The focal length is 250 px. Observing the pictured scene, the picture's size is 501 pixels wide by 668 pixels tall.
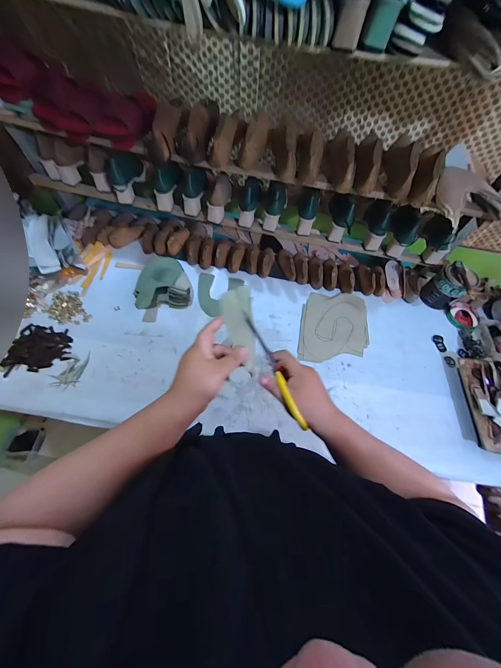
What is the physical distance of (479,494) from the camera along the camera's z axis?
3.823ft

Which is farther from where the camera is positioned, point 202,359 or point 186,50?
point 186,50

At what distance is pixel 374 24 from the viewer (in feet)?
1.441

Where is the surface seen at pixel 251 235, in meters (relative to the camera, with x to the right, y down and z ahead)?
(0.005, -0.473, 1.204)

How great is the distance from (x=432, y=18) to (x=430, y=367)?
77.5cm

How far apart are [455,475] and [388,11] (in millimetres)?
1022

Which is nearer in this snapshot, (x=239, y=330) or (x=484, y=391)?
(x=239, y=330)

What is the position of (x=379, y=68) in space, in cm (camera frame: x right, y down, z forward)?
(37.2, -76.7, 72.4)

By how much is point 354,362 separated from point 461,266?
0.476 meters

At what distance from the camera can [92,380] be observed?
70.8 centimetres

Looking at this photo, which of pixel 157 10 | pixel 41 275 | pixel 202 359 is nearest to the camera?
pixel 202 359

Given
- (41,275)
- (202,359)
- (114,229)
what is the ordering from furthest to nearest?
1. (114,229)
2. (41,275)
3. (202,359)

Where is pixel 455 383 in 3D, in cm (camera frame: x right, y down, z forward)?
(62.6, 15.2, 76.7)

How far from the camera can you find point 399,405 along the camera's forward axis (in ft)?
2.388

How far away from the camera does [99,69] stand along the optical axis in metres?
0.842

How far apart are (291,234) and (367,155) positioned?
304 millimetres

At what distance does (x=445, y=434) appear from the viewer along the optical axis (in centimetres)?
70.7

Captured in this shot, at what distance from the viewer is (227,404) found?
707 mm

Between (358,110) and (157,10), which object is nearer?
(157,10)

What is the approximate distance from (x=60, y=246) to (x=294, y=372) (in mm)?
851

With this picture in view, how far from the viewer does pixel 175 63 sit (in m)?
0.801

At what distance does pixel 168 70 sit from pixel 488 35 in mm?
859

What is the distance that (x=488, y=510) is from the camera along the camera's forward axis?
110.6 cm
